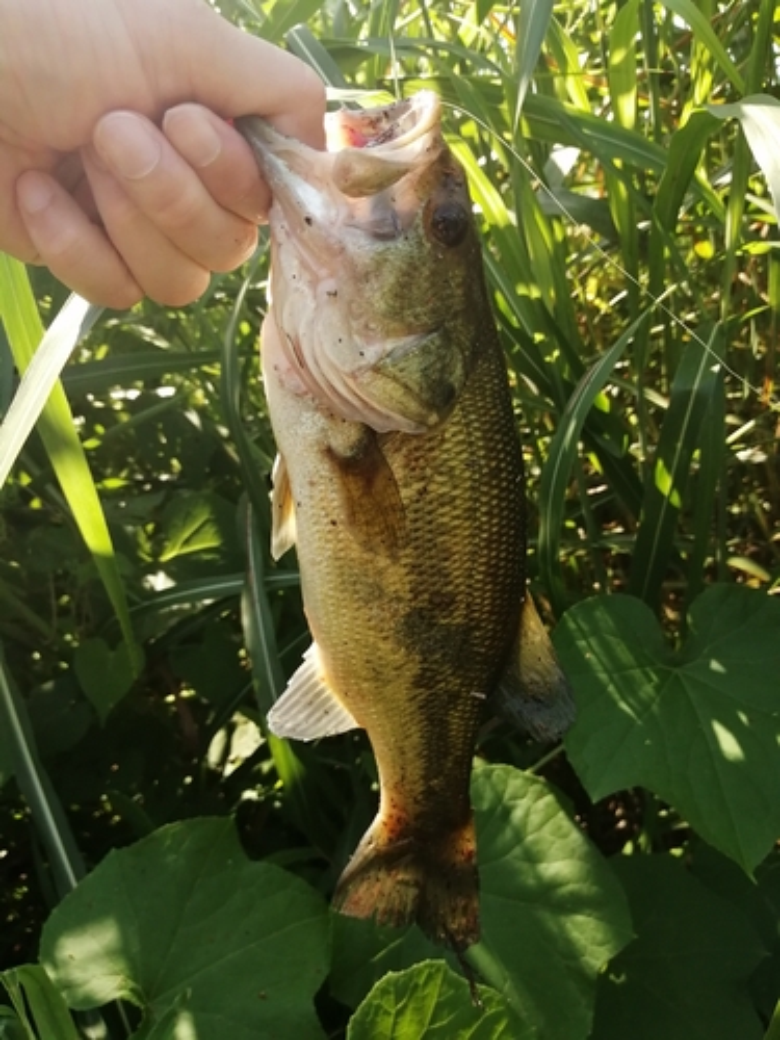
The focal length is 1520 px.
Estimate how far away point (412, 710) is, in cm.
49.8
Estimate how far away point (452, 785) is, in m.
0.505
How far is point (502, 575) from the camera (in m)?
0.482
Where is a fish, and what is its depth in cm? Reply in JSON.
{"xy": [400, 498], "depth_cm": 47.0}
